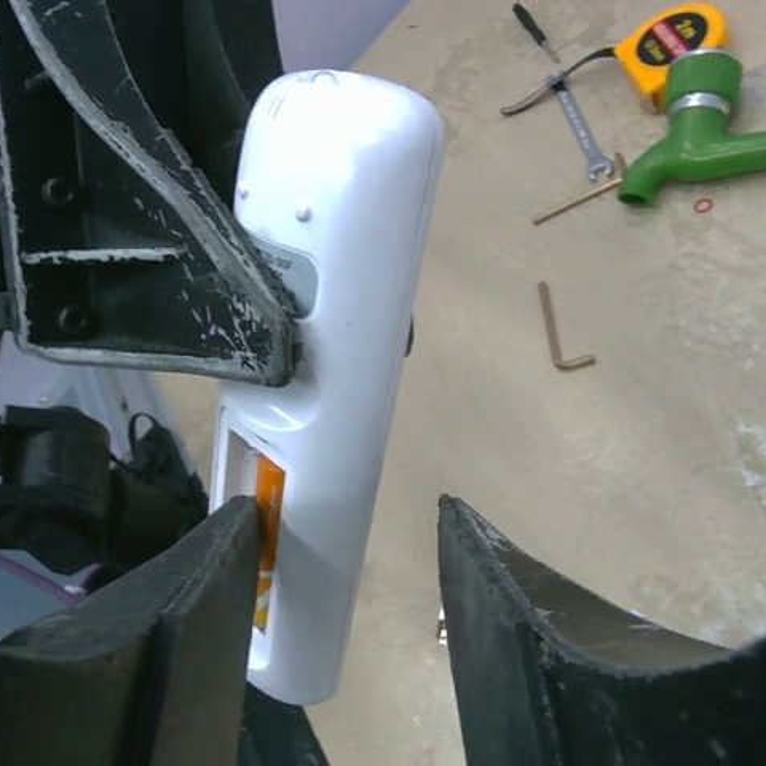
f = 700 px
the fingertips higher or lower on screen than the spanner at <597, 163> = Lower.
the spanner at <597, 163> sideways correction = 5.8 in right.
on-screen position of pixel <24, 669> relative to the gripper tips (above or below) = Below.
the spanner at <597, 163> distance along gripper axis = 12.1 in.
